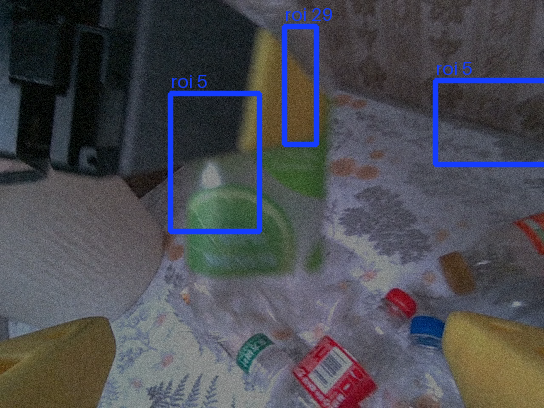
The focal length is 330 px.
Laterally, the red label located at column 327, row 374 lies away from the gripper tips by 4.3 centimetres right.
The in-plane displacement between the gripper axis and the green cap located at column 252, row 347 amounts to 2.1 centimetres left and 19.1 centimetres down.
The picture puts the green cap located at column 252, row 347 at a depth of 32.2 centimetres.
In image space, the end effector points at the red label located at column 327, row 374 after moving down.
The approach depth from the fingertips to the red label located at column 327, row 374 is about 11.6 centimetres.
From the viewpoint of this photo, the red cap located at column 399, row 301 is 31.0 centimetres away.
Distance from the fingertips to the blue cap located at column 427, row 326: 24.5 centimetres.
